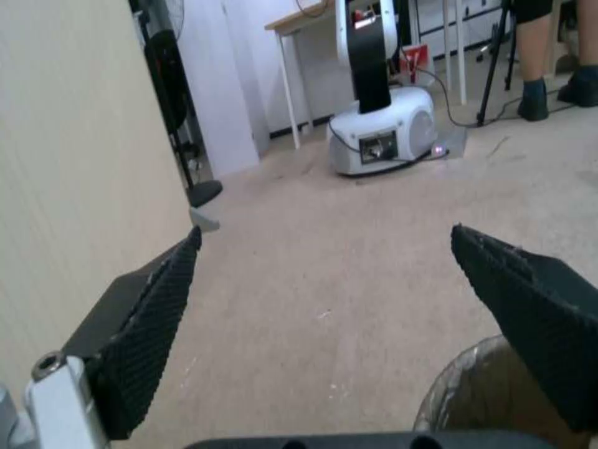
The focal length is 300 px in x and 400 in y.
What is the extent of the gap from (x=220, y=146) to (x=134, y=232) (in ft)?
3.707

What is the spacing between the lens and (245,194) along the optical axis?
175.1 centimetres

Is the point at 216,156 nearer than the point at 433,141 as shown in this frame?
No

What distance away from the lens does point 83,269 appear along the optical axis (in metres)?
0.877

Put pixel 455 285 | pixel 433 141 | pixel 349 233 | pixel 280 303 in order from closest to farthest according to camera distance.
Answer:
pixel 455 285, pixel 280 303, pixel 349 233, pixel 433 141

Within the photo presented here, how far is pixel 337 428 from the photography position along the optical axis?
563mm

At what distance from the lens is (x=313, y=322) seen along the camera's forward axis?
792 mm

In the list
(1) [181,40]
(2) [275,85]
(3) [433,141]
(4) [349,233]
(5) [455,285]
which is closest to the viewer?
(5) [455,285]

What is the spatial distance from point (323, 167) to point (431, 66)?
145.7 cm

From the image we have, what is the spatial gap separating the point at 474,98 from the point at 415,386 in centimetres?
184.4

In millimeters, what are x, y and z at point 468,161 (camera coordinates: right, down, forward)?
(719, -208, 1278)

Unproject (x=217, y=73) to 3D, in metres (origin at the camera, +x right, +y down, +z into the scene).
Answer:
(-0.522, -0.743, 1.954)

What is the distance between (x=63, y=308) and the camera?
820mm

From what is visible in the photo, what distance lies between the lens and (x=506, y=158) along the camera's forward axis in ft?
3.948

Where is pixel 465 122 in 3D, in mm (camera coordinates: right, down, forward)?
(910, -426, 1647)

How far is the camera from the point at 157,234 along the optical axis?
1.146 metres

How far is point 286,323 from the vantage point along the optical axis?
81.2cm

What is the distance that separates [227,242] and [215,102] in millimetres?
1000

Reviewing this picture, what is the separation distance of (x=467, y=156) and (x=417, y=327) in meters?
0.888

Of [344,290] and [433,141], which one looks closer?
[344,290]

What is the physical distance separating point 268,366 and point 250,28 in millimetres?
2056

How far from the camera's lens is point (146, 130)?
1123 millimetres

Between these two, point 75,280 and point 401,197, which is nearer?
point 75,280
